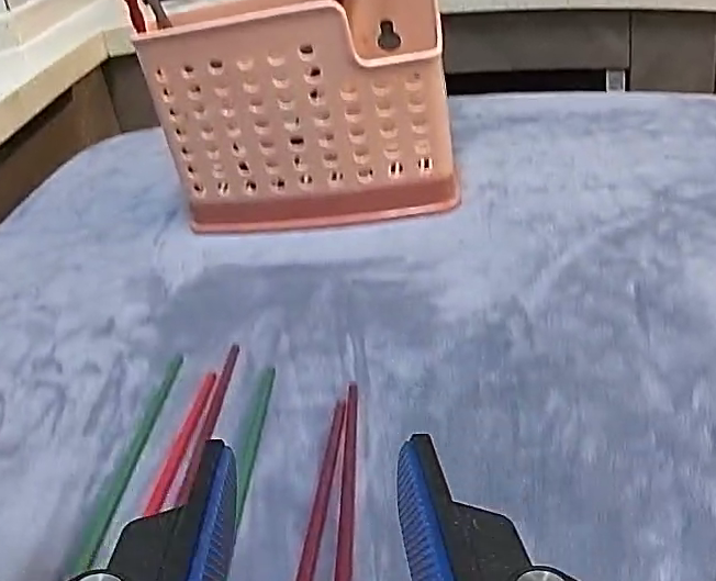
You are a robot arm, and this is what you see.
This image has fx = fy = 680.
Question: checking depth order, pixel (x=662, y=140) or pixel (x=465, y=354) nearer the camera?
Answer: Pixel (x=465, y=354)

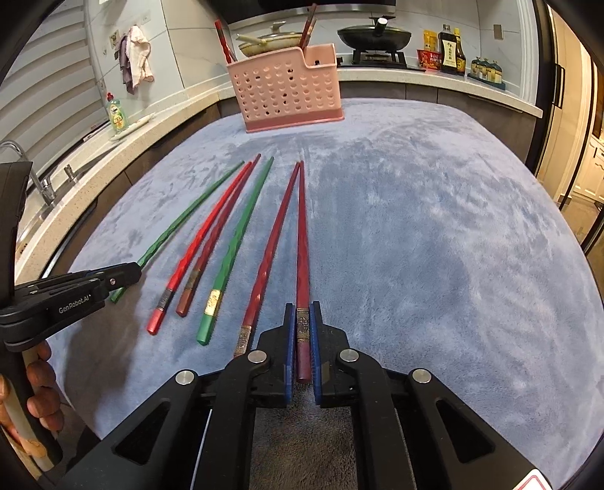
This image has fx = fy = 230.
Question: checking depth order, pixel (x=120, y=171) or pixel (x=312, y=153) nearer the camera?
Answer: Pixel (x=312, y=153)

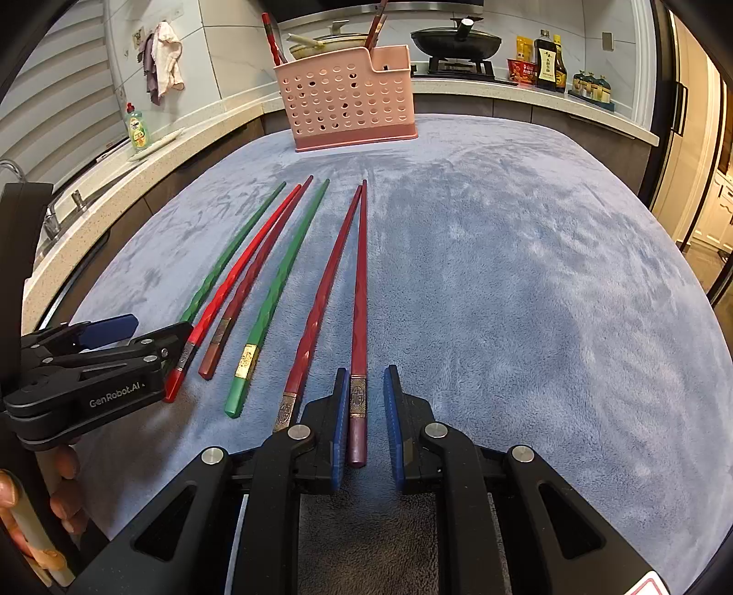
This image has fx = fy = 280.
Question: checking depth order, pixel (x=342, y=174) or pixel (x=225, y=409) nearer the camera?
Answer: Pixel (x=225, y=409)

